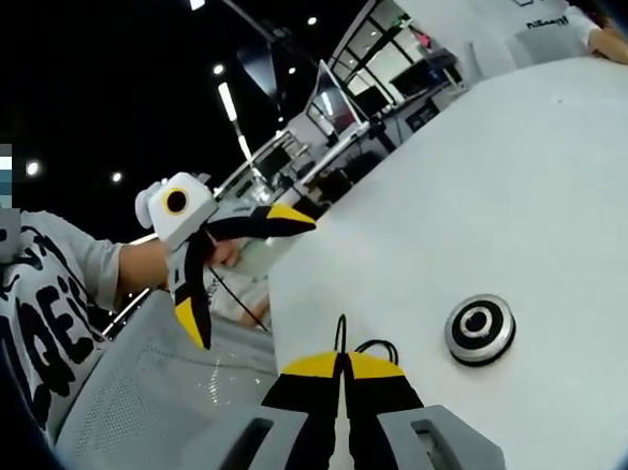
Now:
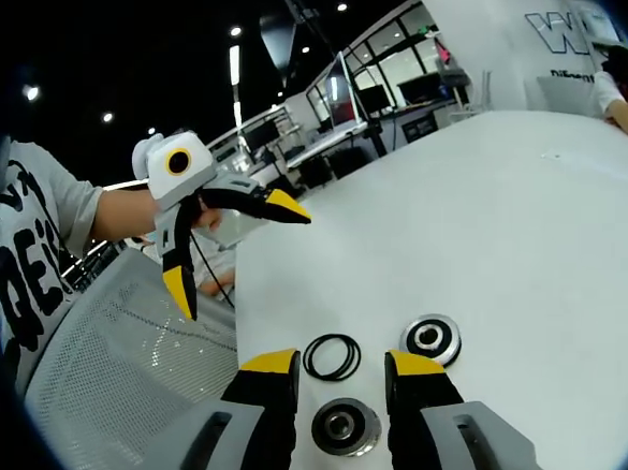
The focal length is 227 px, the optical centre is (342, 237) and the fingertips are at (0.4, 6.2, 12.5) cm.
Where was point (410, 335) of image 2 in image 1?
[455, 323]
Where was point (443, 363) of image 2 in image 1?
[498, 349]
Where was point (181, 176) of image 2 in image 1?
[183, 215]
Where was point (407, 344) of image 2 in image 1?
[453, 335]
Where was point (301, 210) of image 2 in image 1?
[303, 218]
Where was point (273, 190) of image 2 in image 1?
[272, 205]
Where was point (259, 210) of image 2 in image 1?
[264, 230]
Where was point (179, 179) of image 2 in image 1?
[181, 218]
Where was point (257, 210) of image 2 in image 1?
[262, 231]
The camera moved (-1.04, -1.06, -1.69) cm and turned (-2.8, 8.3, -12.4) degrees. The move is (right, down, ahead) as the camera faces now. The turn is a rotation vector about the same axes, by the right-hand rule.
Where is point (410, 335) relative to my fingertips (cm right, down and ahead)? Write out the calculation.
Match in image 1: (455, 323)
Lens distortion: too large to triangulate
Depth by eye ≈ 13.9 cm
Right of the camera ≈ 4.6 cm
Down from the camera ≈ 6.6 cm
From the fingertips = (right, down, depth) − fingertips = (4.6, 6.6, 13.9) − (0.4, 6.2, 12.5) = (4.2, 0.4, 1.4) cm
Between the fingers? maybe
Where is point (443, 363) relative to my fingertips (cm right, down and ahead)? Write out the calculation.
Match in image 1: (498, 349)
Lens distortion: too large to triangulate
Depth by eye ≈ 11.8 cm
Right of the camera ≈ 6.4 cm
Down from the camera ≈ 8.0 cm
From the fingertips = (right, down, depth) − fingertips = (6.4, 8.0, 11.8) − (0.4, 6.2, 12.5) = (6.0, 1.8, -0.7) cm
Between the fingers? no
